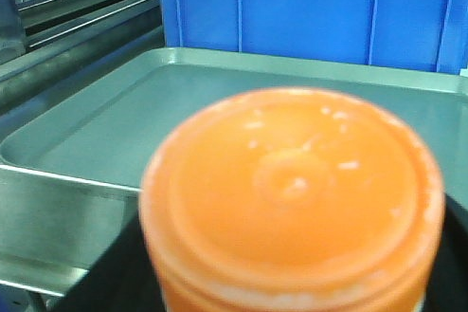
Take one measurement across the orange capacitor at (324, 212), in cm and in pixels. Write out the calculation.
Physical size ≈ 5.2 cm
Edges: (140, 212), (444, 212)
Size in pixels = 444 - 140 = 304 px
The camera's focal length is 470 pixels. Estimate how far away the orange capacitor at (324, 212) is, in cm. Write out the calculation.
Depth = focal length · physical size / size in pixels = 470 · 5.2 / 304 = 8.0 cm
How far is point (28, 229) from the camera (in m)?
0.291
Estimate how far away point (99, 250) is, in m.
0.286
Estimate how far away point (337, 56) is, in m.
0.483
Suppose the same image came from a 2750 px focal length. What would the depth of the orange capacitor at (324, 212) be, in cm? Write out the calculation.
Depth = focal length · physical size / size in pixels = 2750 · 5.2 / 304 = 47.0 cm
